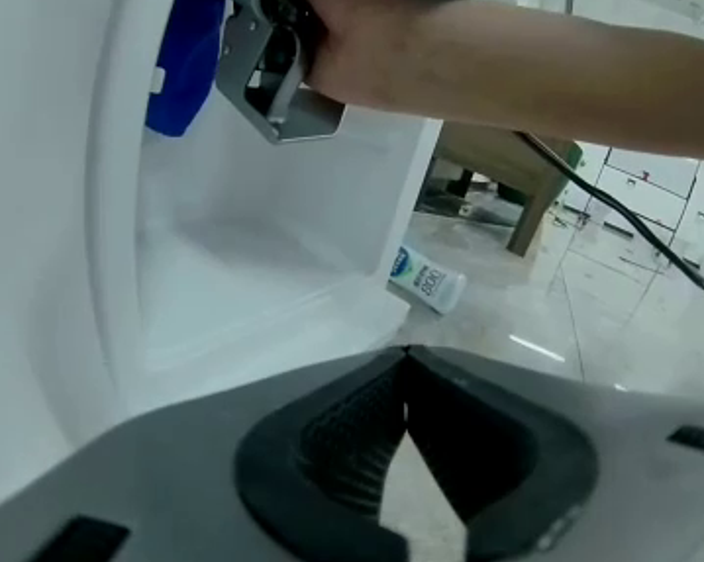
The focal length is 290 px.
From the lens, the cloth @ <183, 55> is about 6 inches away.
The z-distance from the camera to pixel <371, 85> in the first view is 4 inches.
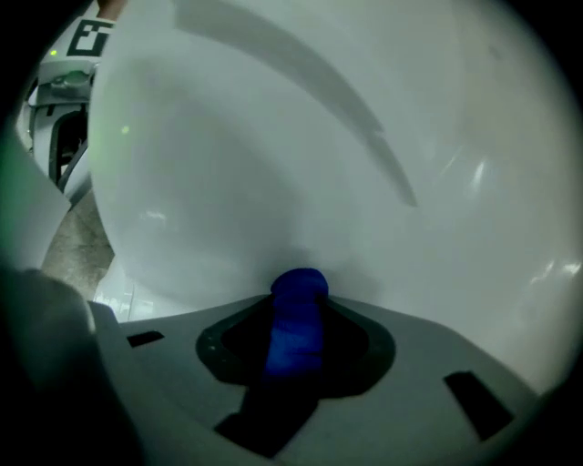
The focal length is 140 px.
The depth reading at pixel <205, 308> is 3 inches.
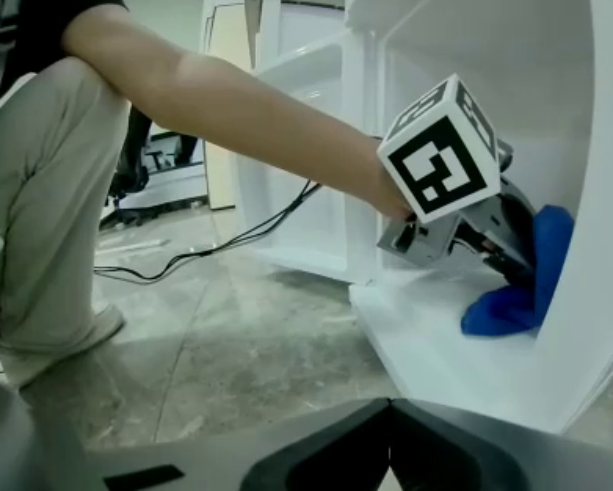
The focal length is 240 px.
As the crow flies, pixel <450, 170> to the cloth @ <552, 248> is 4 inches.
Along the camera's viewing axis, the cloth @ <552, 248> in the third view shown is 5 inches out.
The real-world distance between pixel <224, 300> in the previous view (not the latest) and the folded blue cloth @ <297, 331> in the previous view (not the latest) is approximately 2 inches.
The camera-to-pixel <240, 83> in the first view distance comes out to 5 inches.
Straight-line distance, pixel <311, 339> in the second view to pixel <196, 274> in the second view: 4 inches.
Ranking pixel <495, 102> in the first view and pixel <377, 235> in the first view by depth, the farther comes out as pixel <377, 235> in the first view.
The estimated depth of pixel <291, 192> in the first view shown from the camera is 13 inches.
